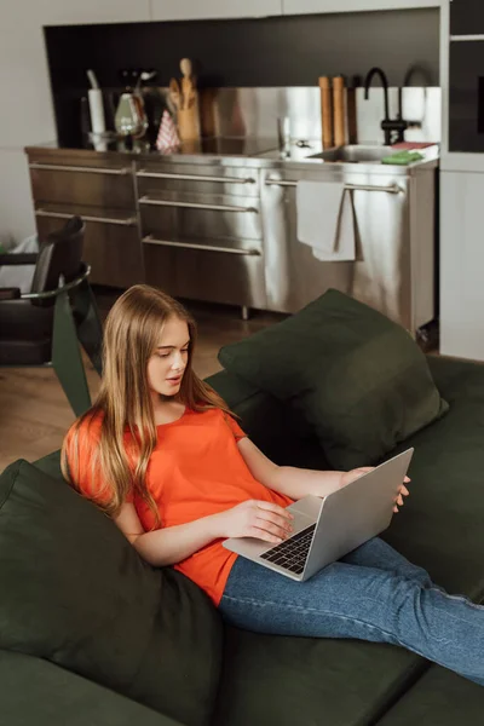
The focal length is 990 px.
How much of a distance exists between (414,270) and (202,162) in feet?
3.83

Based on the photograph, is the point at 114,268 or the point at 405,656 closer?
the point at 405,656

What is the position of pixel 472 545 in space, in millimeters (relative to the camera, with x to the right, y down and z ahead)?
(491, 388, 2107)

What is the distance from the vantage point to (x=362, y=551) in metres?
1.92

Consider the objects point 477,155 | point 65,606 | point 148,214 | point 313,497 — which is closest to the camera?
point 65,606

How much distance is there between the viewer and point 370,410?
2.47 meters

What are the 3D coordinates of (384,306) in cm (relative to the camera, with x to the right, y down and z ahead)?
(62, -24, 430)

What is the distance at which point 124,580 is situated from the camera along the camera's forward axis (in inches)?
64.6

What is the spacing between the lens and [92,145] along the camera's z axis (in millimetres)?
5207

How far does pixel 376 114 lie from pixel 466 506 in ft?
9.27

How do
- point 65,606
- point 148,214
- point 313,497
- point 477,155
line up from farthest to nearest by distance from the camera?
point 148,214, point 477,155, point 313,497, point 65,606

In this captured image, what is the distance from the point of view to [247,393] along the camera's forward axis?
99.0 inches

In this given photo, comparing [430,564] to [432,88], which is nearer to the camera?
[430,564]

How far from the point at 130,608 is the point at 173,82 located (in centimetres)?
397

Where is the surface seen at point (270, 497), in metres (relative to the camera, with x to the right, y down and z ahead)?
(0.06, 0.27, 2.01)

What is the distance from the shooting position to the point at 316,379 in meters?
2.47

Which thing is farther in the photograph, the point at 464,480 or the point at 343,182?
the point at 343,182

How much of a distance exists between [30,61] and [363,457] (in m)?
3.80

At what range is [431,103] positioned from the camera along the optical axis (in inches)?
176

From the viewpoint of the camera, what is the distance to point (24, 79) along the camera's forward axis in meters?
5.44

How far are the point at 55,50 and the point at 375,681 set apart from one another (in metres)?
4.55

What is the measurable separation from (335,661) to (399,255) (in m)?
2.69

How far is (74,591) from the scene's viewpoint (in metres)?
1.55
